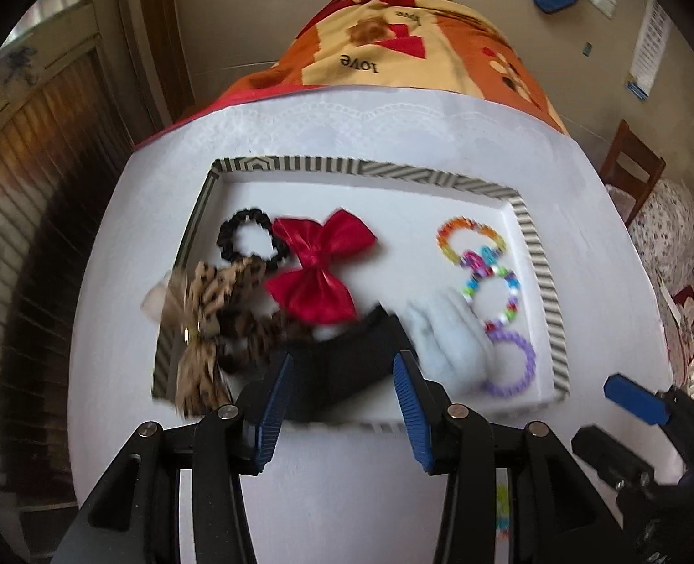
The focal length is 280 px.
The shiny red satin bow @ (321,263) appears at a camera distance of 0.21 metres.
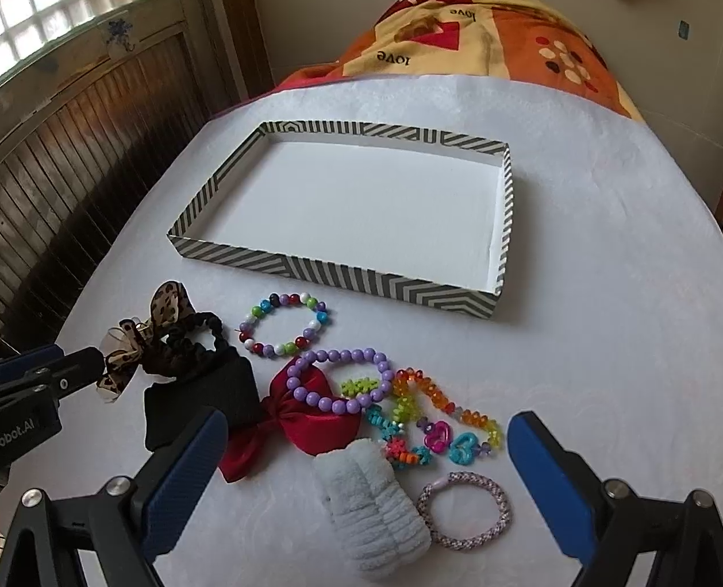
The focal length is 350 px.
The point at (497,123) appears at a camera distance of 0.41 metres.
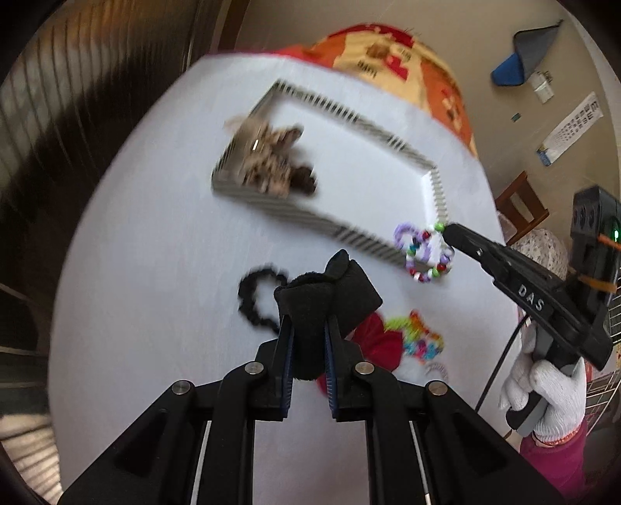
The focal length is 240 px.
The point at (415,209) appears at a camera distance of 0.37 metres.
